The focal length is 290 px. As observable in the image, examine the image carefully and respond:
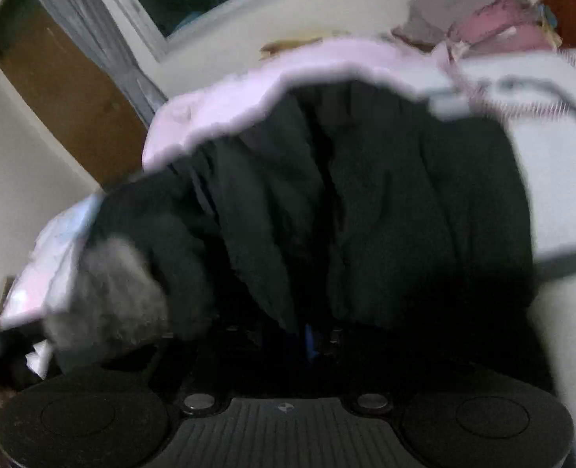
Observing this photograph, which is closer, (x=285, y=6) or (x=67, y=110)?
(x=285, y=6)

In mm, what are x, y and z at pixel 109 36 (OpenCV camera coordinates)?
(-1021, -1158, 1169)

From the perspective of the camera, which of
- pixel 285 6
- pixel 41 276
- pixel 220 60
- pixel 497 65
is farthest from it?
pixel 220 60

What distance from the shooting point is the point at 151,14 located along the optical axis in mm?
1230

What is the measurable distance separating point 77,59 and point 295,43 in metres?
1.402

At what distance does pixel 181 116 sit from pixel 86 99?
128.7 centimetres

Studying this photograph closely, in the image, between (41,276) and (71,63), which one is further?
(71,63)

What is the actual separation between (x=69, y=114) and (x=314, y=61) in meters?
2.023

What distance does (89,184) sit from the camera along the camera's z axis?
2.082 m

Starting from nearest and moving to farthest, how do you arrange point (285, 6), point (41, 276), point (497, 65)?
point (497, 65) → point (41, 276) → point (285, 6)

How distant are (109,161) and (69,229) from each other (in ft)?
5.719

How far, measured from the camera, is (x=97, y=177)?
6.701ft

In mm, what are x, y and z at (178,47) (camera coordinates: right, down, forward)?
(-631, -1100, 1378)

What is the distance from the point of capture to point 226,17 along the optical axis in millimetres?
1263

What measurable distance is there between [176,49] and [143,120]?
0.483 metres

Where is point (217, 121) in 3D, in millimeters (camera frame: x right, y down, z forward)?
(-142, -232, 558)

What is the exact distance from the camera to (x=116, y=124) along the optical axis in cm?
168.6

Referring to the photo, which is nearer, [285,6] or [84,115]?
[285,6]

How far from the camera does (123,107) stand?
5.236 feet

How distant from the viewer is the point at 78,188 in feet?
6.490

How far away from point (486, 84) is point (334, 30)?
1393 millimetres

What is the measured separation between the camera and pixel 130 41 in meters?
1.304

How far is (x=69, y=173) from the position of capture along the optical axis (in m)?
1.897
